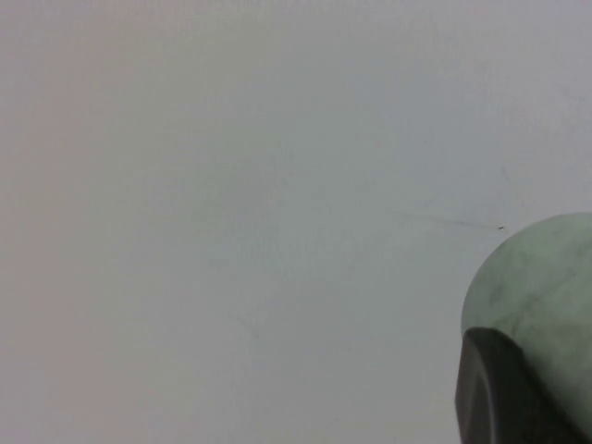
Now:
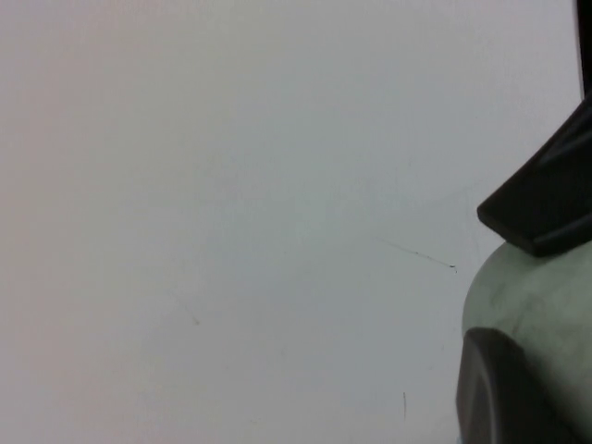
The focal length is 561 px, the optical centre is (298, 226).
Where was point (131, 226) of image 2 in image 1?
[175, 260]
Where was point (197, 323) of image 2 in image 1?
[257, 339]
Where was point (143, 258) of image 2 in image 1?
[193, 288]
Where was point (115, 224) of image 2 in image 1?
[159, 261]
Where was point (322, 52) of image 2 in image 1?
[321, 51]
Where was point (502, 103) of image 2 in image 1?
[517, 56]
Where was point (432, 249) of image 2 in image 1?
[476, 219]
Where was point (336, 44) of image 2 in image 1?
[333, 40]
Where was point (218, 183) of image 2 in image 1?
[248, 201]
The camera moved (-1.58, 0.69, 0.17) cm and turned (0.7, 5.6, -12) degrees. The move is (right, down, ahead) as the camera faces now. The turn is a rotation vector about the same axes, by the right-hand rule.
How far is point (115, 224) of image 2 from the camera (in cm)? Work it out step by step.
In image 1: (159, 261)
Lens distortion: small
Without the rotation = (159, 261) rotated by (-0.7, -5.6, 12) degrees = (94, 233)
Shift in x = 94 - 115 = -21 px
Pixels from centre = 94 - 298 = -204 px
Depth = (focal length · move right - pixels from centre · move ahead) / shift = (561 · (-1.58) - (-204) · 0.17) / (-21) = (-886.38 - (-34.68)) / (-21) = -851.7 / (-21) = 40.6 cm
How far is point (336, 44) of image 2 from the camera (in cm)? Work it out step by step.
In image 1: (333, 40)
Lens distortion: small
Without the rotation = (333, 40) rotated by (-0.7, -5.6, 12) degrees = (315, 54)
Shift in x = 315 - 336 = -21 px
Pixels from centre = 315 - 298 = 17 px
Depth = (focal length · move right - pixels from centre · move ahead) / shift = (561 · (-1.58) - 17 · 0.17) / (-21) = (-886.38 - 2.89) / (-21) = -889.27 / (-21) = 42.3 cm
